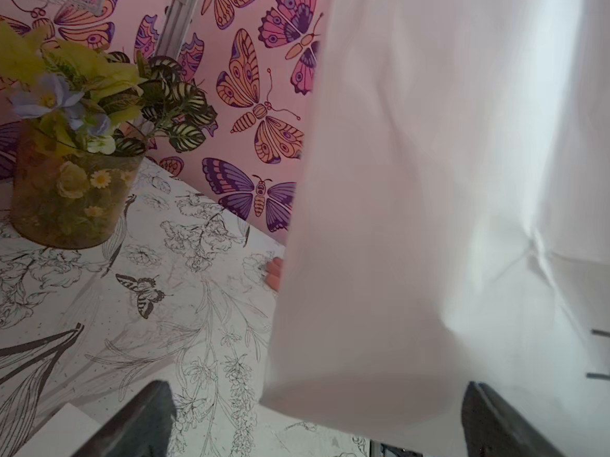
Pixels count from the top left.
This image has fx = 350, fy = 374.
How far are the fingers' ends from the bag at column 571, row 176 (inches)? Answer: The distance separating the bag from the fingertips is 4 inches.
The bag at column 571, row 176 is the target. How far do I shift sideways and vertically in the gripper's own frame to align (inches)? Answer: The sideways and vertical offset from the gripper's axis to the bag at column 571, row 176 is 3 inches right and 2 inches up.
